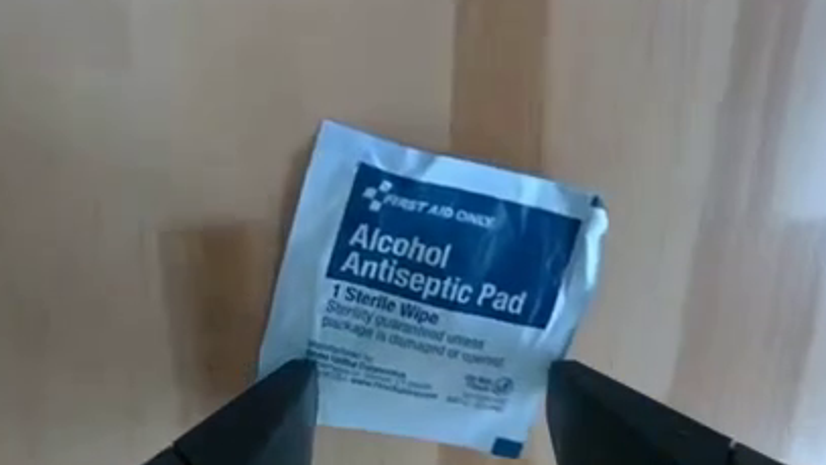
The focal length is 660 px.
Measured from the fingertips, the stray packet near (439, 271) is 0.02 m away.
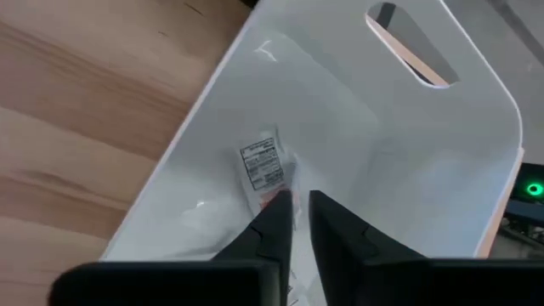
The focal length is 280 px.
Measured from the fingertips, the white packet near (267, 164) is 0.06 m away.
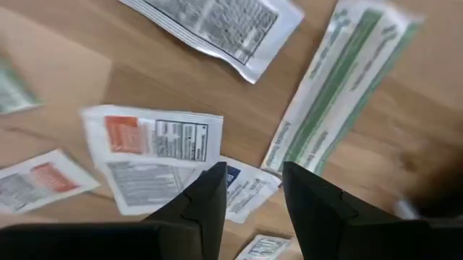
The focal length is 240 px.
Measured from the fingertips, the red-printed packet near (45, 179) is 0.12 m away.
